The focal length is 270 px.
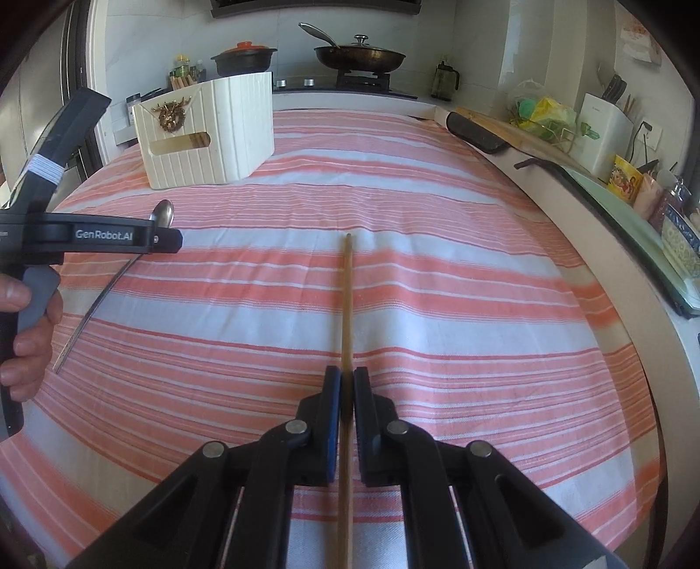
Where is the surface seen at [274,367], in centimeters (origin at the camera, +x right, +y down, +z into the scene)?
(-3.6, 3.3, 12.9)

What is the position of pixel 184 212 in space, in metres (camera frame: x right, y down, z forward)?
(-0.159, -0.089, 0.220)

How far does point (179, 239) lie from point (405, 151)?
335 millimetres

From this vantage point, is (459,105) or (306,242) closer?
(306,242)

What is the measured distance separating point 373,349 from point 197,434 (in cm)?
9.8

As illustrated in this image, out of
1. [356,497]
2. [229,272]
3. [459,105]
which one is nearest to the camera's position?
[356,497]

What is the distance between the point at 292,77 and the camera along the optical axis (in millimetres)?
884

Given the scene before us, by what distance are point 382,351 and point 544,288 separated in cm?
15.8

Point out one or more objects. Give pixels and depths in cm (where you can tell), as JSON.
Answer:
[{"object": "holder", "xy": [205, 131], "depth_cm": 21.0}, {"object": "pot", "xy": [245, 59]}, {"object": "red-and-white striped cloth", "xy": [437, 262], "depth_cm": 18.6}, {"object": "wooden chopstick", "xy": [347, 298], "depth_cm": 15.9}, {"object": "pan", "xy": [359, 57]}, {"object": "spoon", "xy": [160, 216], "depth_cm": 18.5}]

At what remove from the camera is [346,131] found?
41.7 cm

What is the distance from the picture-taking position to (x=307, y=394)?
0.121 m

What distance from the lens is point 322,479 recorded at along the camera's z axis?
0.064 m

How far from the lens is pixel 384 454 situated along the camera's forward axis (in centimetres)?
6.9

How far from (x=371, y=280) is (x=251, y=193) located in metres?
0.162

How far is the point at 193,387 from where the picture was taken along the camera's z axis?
116 mm

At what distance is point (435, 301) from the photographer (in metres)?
0.162

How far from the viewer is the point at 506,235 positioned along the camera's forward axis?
0.733 feet

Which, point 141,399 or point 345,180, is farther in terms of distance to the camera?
point 345,180
